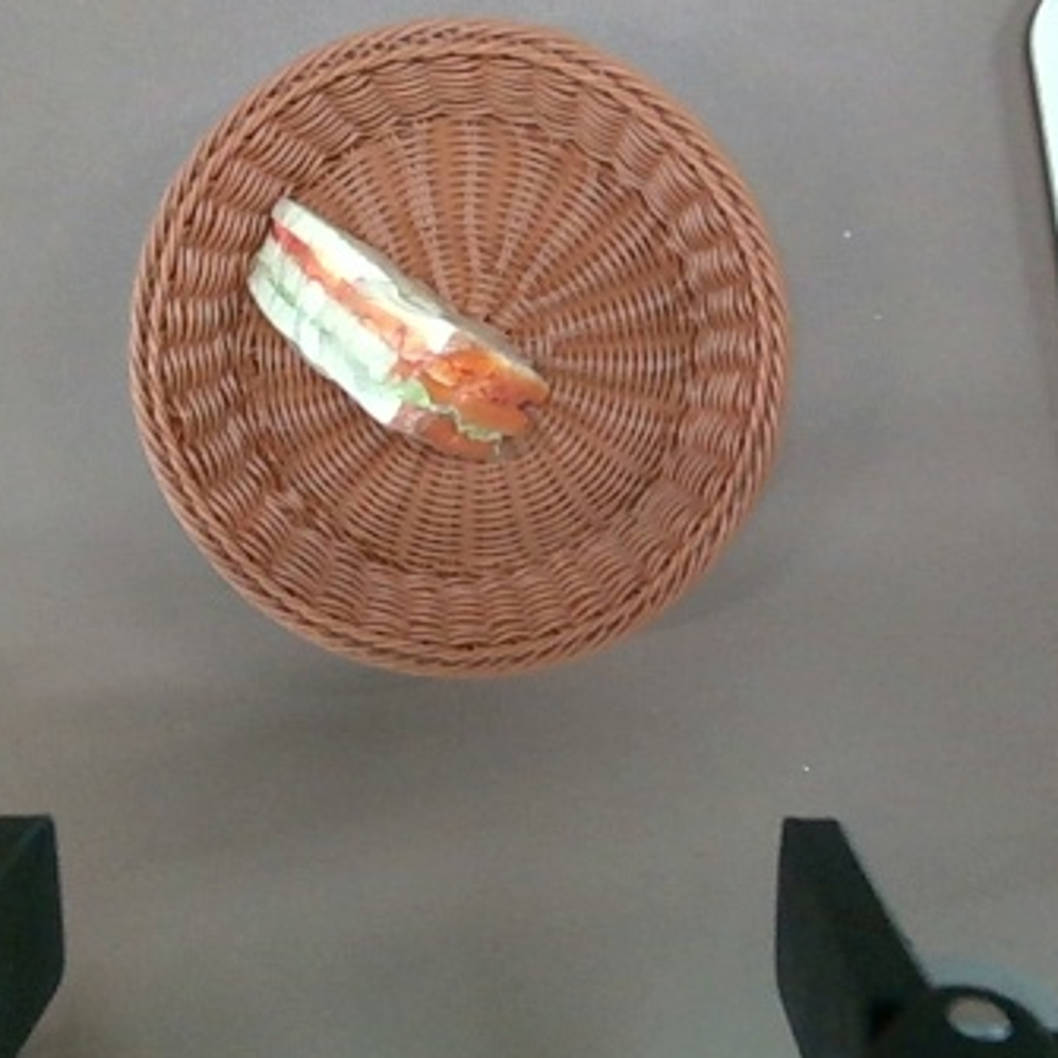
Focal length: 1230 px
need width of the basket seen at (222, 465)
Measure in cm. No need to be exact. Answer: 29
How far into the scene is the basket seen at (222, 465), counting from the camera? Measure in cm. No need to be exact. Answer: 57
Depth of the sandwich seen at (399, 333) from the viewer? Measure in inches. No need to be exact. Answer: 19
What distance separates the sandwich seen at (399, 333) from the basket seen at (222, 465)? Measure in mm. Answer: 143
